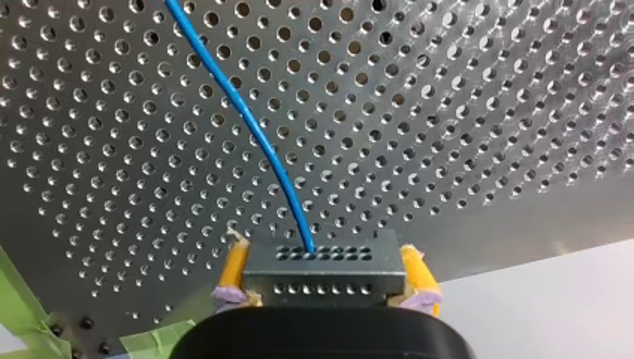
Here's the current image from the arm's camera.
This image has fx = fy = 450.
What's the camera's distance to the spot at pixel [205, 38]? -> That's 28.4cm.
How far into the scene is the spot at pixel [123, 241], counting from the camera? -> Its depth is about 34.8cm.
how far the spot at pixel [470, 114] from the spot at pixel [205, 38] -> Looks like 18.0cm.
I need to know: is the spot at pixel [571, 60] over 40cm from the camera? -> no
distance from camera to the spot at pixel [525, 99]? -> About 30.1cm.
If I'm looking through this camera, how far away is the spot at pixel [407, 120]? -> It's about 30.6cm away.
how far away is the spot at pixel [425, 15] from the camera in this shot -> That's 27.7cm.
